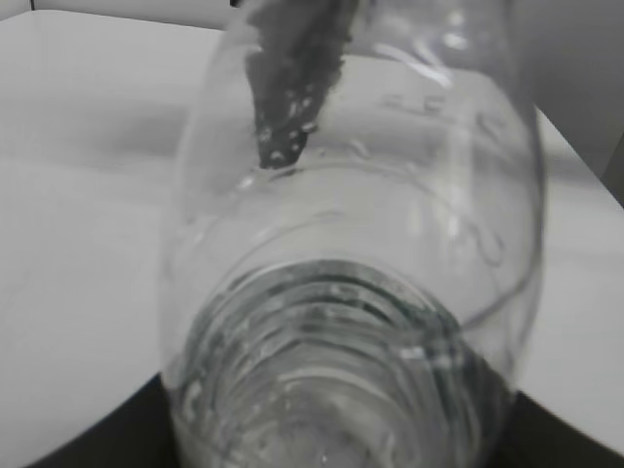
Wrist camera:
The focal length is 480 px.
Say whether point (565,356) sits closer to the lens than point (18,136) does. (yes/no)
yes
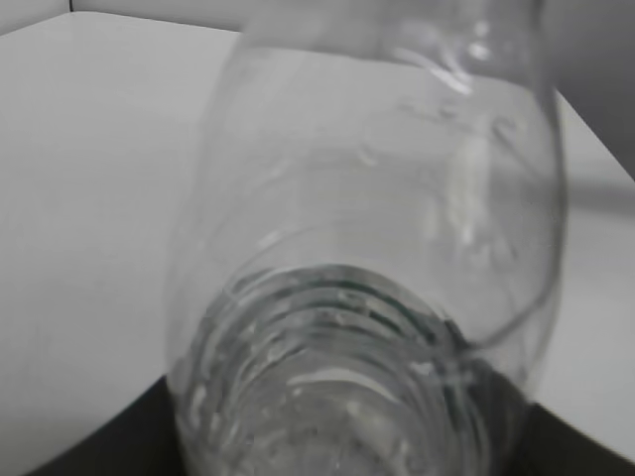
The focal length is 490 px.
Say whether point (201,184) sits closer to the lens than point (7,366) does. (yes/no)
no
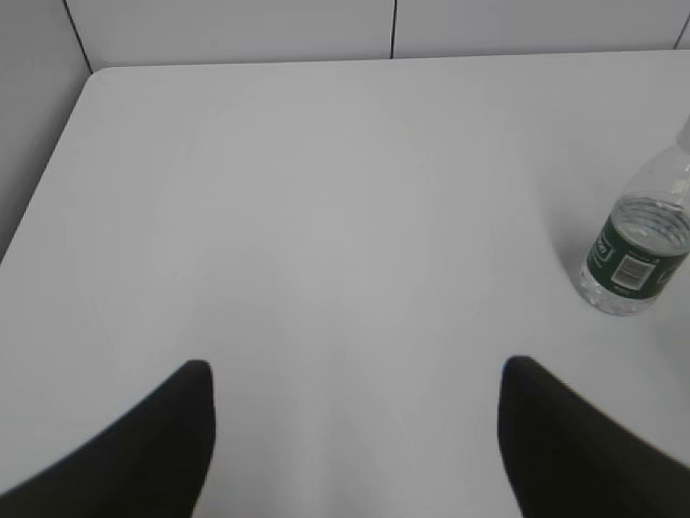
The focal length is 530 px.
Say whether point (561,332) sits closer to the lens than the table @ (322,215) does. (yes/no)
yes
